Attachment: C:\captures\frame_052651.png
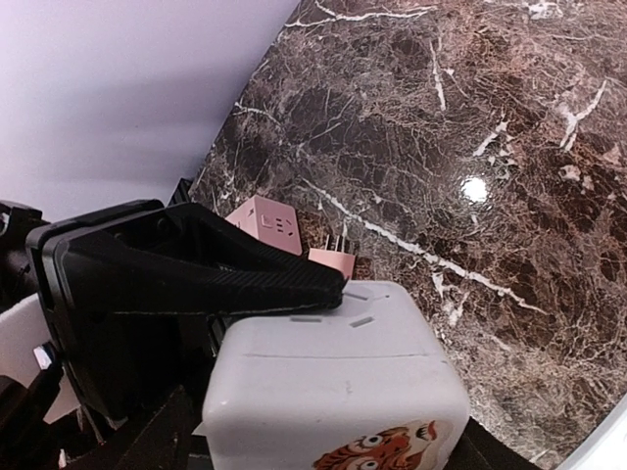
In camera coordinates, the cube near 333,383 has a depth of 0.061 metres.
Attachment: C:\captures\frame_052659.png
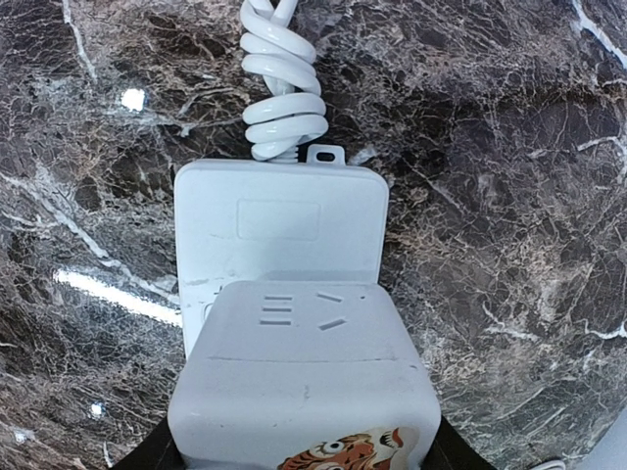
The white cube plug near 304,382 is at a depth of 0.063 metres.
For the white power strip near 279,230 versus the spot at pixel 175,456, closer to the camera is the spot at pixel 175,456.
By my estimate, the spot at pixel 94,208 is 0.144 metres from the camera.
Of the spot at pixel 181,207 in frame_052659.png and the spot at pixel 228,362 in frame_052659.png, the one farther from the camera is the spot at pixel 181,207 in frame_052659.png.
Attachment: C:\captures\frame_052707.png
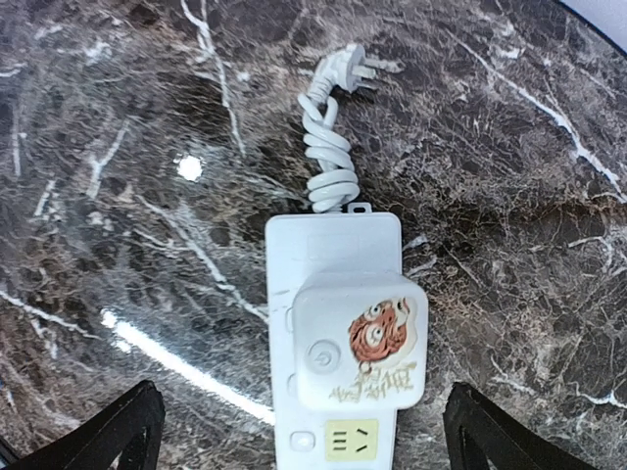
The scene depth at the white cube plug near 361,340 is 0.129 metres.
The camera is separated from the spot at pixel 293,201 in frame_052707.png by 0.222 metres.
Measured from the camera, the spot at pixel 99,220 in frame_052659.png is 0.145 metres away.
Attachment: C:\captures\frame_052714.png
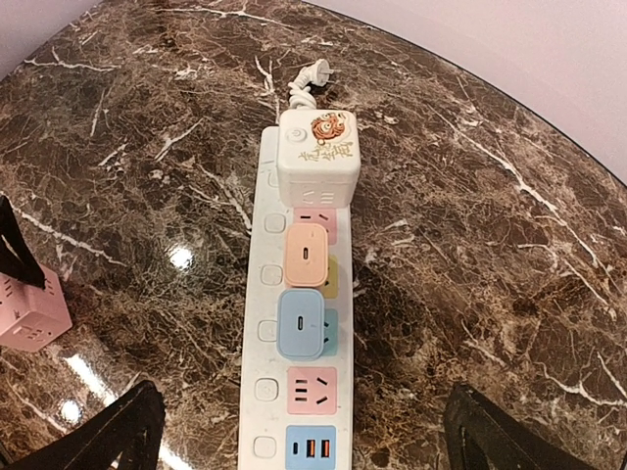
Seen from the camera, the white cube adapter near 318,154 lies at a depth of 0.220 metres.
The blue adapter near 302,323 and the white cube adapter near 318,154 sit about 0.110 metres from each other.
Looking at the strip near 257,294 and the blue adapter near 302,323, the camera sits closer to the blue adapter.
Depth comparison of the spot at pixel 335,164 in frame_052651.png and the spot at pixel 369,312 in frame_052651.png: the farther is the spot at pixel 335,164 in frame_052651.png.
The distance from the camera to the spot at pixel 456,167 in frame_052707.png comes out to 0.214 metres.
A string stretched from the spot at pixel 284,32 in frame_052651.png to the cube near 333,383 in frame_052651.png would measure 0.555 metres.
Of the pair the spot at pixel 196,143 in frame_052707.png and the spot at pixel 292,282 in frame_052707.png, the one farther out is the spot at pixel 196,143 in frame_052707.png.
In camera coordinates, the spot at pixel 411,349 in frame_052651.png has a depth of 0.070 metres.
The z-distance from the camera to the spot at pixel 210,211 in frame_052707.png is 0.227 metres.
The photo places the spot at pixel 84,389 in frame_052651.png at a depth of 0.098 metres.
